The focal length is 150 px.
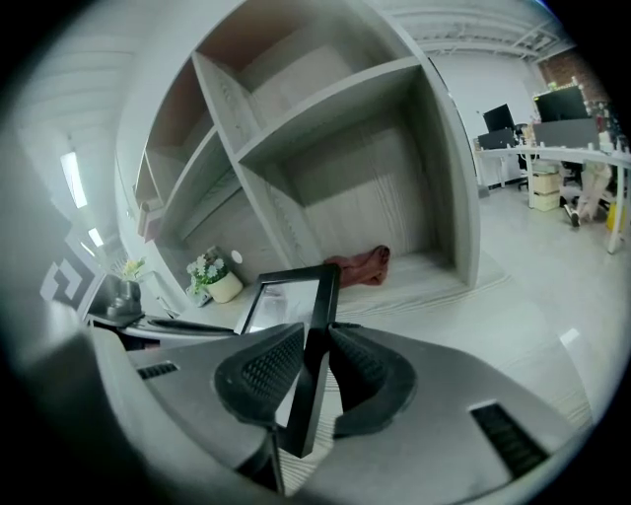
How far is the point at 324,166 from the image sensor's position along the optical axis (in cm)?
26.7

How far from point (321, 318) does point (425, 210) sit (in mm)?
271

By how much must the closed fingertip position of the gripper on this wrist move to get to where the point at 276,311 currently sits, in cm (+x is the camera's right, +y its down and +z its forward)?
(-3.2, 1.2, 3.7)

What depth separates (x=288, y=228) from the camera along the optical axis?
9.90 inches

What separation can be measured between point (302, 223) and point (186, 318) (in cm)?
64.9

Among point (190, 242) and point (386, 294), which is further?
point (190, 242)

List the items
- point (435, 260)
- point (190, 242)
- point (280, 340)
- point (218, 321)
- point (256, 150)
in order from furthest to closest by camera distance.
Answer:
point (190, 242), point (218, 321), point (435, 260), point (256, 150), point (280, 340)

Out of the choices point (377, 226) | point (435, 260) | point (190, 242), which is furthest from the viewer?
point (190, 242)

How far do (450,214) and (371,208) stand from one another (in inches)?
5.52

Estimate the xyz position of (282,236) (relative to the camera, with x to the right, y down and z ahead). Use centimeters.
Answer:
(-5.0, -2.0, 23.0)

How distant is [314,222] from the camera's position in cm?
32.6

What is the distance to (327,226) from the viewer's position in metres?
0.321

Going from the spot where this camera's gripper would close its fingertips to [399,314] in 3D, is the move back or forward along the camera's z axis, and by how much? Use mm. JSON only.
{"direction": "forward", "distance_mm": 68}

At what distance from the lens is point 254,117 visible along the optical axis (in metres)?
0.233

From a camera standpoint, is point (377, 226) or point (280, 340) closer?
point (280, 340)

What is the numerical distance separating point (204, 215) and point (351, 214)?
46.8 centimetres

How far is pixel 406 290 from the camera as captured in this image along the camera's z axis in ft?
0.671

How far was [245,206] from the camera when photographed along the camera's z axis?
0.369 m

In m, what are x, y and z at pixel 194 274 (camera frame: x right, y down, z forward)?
(-0.390, 0.086, 0.403)

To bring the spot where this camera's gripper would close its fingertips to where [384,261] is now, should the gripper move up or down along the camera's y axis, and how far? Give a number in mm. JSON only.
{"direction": "up", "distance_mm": 29}

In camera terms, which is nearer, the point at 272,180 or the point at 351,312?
the point at 351,312

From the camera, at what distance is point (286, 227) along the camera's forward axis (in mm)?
248

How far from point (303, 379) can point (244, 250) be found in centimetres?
42.4

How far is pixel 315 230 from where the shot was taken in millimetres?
332

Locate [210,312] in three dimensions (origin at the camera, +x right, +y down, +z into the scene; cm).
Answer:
(-36.7, 22.5, 43.7)

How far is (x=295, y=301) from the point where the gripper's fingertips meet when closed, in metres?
0.036

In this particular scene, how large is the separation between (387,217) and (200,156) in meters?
0.366
